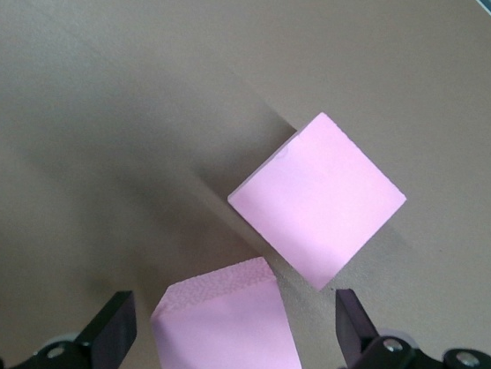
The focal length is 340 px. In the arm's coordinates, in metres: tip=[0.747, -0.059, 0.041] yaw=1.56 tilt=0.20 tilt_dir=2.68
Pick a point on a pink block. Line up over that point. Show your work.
Pink block: at (226, 333)
Where the gripper would land: (236, 295)
Offset right in the picture ≈ -0.005 m
Offset up in the picture ≈ -0.012 m
Picture right, in the arm's axes = (cos(yaw), sin(yaw)) = (cos(1.56), sin(1.56)) = (0.011, 1.000)
Picture up, in the arm's axes = (-sin(yaw), cos(yaw)) = (-1.000, 0.011)
Move = offset right × picture right + offset up × picture up = -0.005 × (0.011, 1.000) + (-0.012) × (-1.000, 0.011) = (0.012, -0.005) m
New position = tip + move = (0.747, -0.059) + (0.012, -0.005) = (0.759, -0.064) m
Distance to move = √(0.012² + (-0.005)²) = 0.013 m
Lined up already (within 0.02 m)? 0.013 < 0.02, so yes
